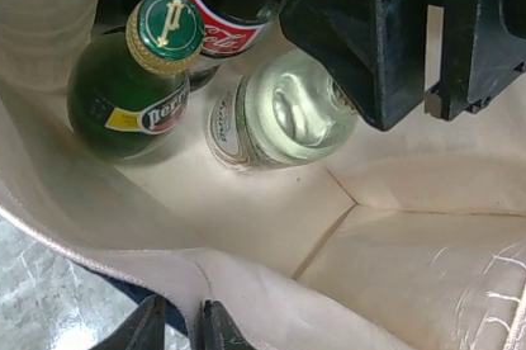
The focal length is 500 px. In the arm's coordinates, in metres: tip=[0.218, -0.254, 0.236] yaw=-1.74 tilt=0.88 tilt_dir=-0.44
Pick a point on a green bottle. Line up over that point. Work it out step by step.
Green bottle: pixel (127, 89)
Where the gripper would land: (184, 309)
Gap right in the image ≈ -0.005 m
Gap up in the image ≈ 0.087 m
Image right, in the arm's axes = (cos(yaw), sin(yaw)) = (cos(-1.74), sin(-1.74)) = (-0.168, -0.986)
Image up, in the arm's axes = (-sin(yaw), cos(yaw)) = (0.986, -0.168)
Move = gap right × image right + gap up × image up = -0.005 × (-0.168, -0.986) + 0.087 × (0.986, -0.168) = (0.087, -0.010) m
Goal = tip + move = (0.218, -0.254) + (0.087, -0.010) = (0.305, -0.264) m
Length of the move = √(0.087² + (-0.010)²) = 0.088 m
Lined up to begin with (within 0.02 m)? 0.088 ≥ 0.02, so no
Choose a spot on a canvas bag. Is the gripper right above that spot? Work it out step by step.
Canvas bag: pixel (431, 263)
Where the gripper would land: (184, 309)
Gap right in the image ≈ 0.145 m
Gap up in the image ≈ 0.008 m
Image right, in the arm's axes = (cos(yaw), sin(yaw)) = (cos(-1.74), sin(-1.74)) = (-0.168, -0.986)
Image up, in the arm's axes = (-sin(yaw), cos(yaw)) = (0.986, -0.168)
Move = gap right × image right + gap up × image up = 0.145 × (-0.168, -0.986) + 0.008 × (0.986, -0.168) = (-0.016, -0.144) m
Goal = tip + move = (0.218, -0.254) + (-0.016, -0.144) = (0.202, -0.398) m
Length of the move = √((-0.016)² + (-0.144)²) = 0.145 m
Lined up (within 0.02 m)? 0.145 ≥ 0.02, so no
